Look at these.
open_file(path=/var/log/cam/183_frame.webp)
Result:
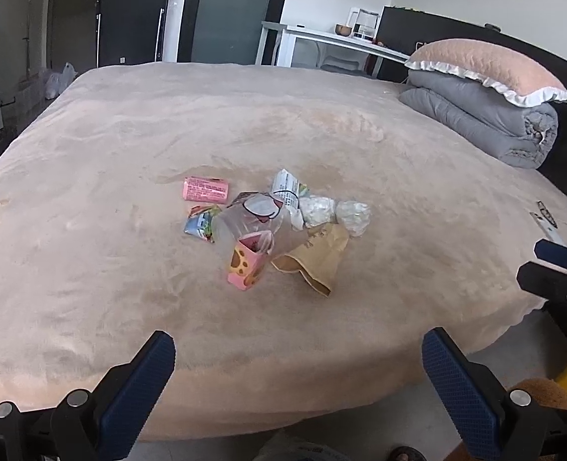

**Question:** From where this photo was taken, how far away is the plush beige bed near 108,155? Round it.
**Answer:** 50 centimetres.

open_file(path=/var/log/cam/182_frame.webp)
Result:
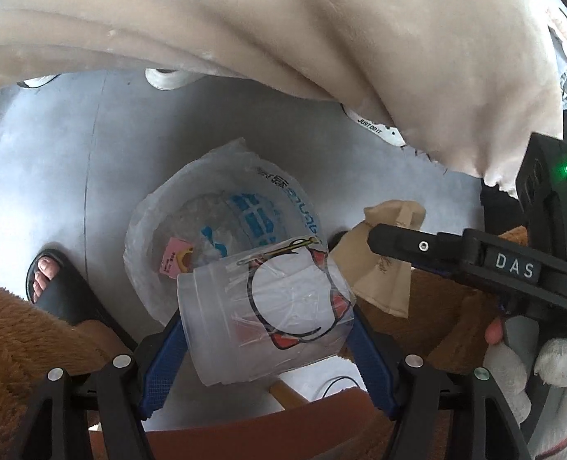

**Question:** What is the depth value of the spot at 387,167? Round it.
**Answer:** 65 centimetres.

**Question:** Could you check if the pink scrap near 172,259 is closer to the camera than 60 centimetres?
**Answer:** Yes.

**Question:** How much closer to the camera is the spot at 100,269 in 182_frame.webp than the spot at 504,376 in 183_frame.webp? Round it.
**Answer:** 44 centimetres.

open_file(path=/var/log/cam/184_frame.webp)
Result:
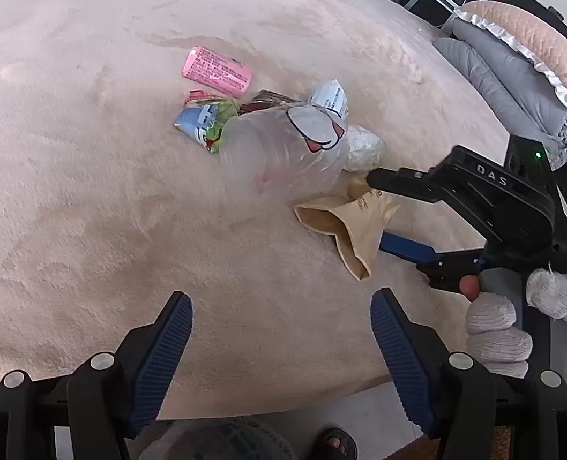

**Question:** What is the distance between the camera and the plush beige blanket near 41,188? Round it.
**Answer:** 16 centimetres.

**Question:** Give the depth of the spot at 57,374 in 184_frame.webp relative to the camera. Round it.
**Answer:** 12 centimetres.

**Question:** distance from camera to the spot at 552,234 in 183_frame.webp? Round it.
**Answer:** 60 centimetres.

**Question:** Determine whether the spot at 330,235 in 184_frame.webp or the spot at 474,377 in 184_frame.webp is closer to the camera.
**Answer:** The spot at 474,377 in 184_frame.webp.

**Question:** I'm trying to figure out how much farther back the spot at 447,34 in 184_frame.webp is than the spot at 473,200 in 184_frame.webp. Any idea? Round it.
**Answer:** 129 centimetres.

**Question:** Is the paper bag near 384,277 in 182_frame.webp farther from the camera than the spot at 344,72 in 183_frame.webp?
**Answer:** No.

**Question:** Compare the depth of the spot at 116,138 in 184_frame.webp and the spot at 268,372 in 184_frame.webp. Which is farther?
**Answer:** The spot at 116,138 in 184_frame.webp.

